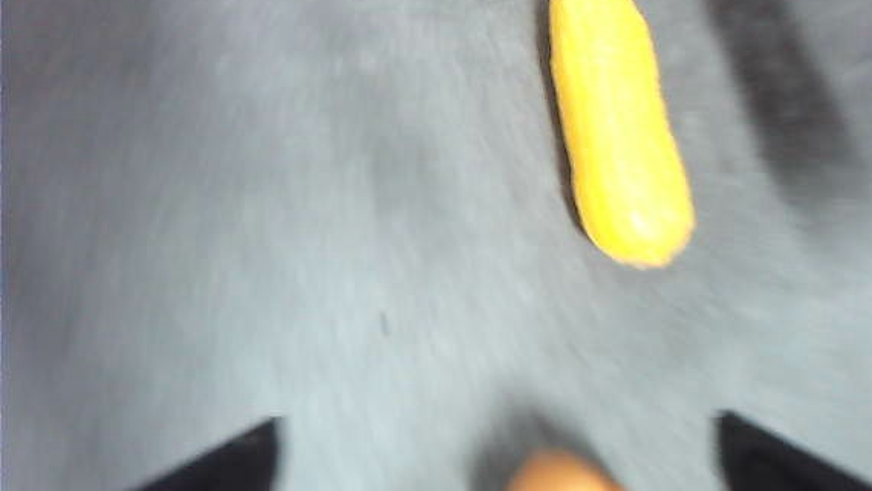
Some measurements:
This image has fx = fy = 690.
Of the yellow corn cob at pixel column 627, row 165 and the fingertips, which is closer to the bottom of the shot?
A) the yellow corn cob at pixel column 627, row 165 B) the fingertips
B
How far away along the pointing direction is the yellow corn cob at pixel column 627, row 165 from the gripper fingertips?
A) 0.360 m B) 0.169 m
B
